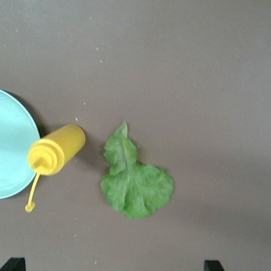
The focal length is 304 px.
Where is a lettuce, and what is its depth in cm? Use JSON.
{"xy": [134, 181], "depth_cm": 52.6}
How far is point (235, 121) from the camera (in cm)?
49.9
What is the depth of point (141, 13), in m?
0.47
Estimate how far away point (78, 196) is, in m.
0.55
